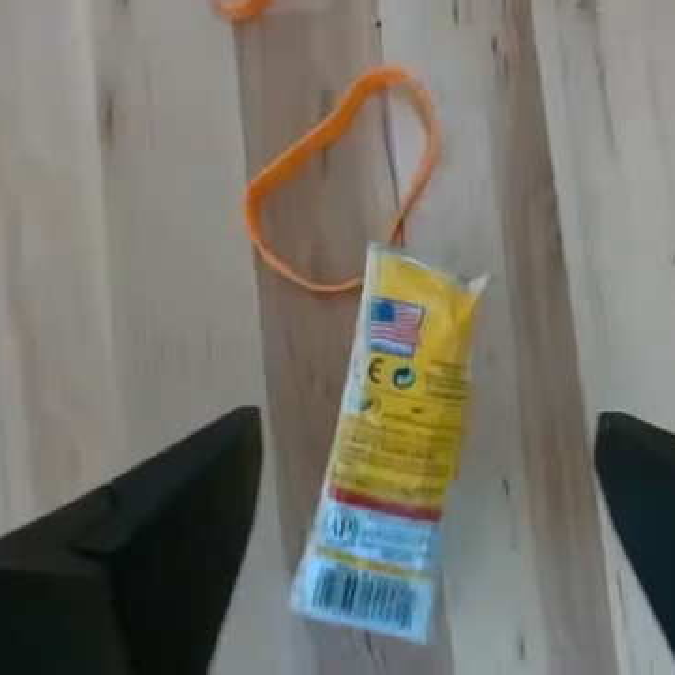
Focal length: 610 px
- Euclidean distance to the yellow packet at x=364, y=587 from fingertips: 0.060 m
